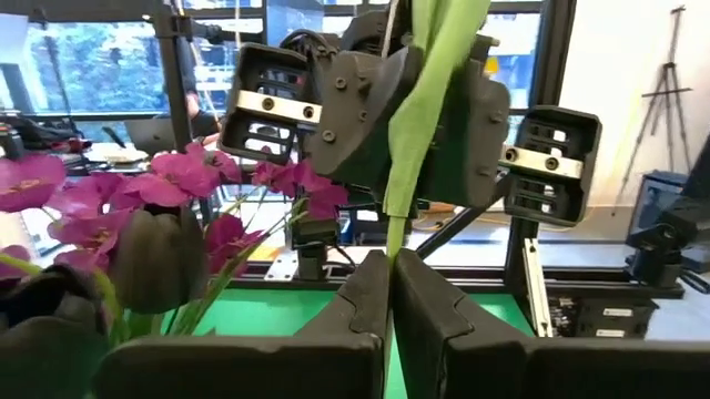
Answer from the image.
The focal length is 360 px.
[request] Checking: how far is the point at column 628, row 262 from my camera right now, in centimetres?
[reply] Estimated at 67.8 centimetres.
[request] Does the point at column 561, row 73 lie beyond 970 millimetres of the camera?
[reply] no
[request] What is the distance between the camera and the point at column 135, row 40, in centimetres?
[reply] 290.4 centimetres or so.
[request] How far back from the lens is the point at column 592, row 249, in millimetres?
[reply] The camera is 2759 millimetres from the point at column 592, row 249.
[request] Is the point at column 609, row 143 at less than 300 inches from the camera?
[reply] yes
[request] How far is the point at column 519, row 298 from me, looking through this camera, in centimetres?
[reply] Maybe 62.0 centimetres.
